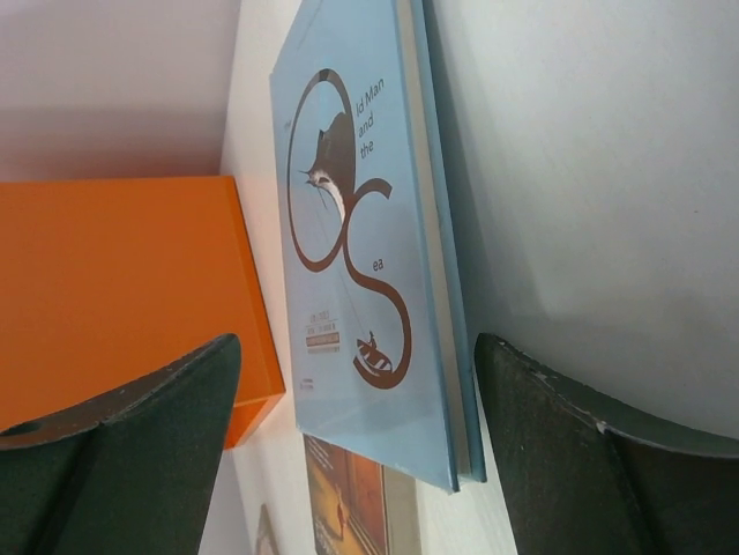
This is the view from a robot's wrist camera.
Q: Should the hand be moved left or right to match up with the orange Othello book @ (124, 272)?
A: left
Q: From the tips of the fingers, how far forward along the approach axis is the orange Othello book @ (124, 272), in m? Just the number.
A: 0.182
